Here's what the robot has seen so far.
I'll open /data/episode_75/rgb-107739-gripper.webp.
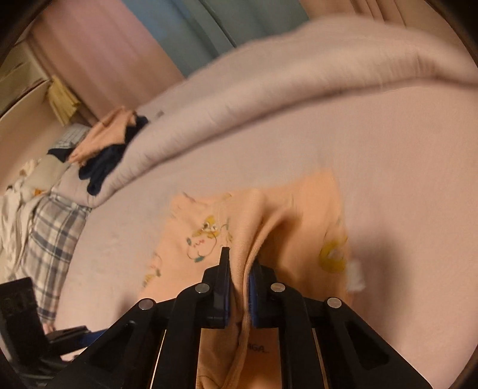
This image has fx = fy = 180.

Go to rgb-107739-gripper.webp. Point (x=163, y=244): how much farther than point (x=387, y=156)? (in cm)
6.4 centimeters more distance.
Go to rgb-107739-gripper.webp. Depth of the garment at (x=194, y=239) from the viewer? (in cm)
The garment at (x=194, y=239) sits about 18.2 centimeters away.
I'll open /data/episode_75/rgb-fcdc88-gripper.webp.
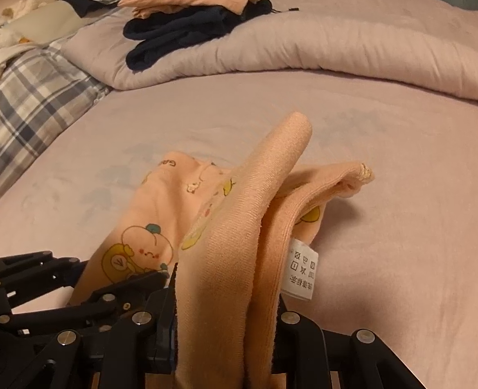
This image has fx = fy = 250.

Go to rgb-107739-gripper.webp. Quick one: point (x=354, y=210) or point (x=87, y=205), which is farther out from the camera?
Point (x=87, y=205) is further away.
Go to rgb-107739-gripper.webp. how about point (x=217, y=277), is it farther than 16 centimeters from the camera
No.
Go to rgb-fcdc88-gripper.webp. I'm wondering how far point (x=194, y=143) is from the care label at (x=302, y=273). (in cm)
They're about 21.4 centimeters apart.
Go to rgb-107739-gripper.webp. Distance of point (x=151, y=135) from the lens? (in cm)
About 37.4 centimeters from the camera.
